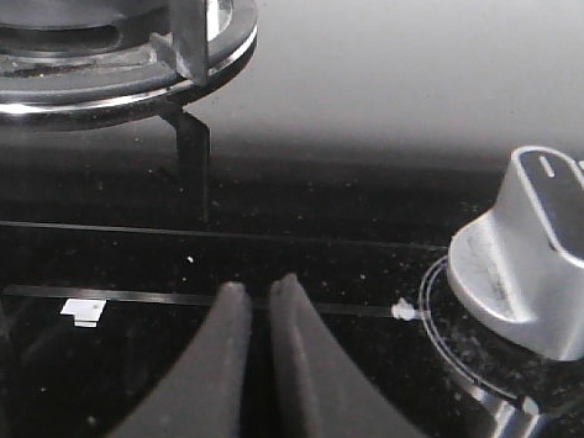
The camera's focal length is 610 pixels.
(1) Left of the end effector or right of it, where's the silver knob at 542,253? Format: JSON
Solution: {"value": "right"}
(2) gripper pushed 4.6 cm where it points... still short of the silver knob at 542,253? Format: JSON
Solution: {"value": false}
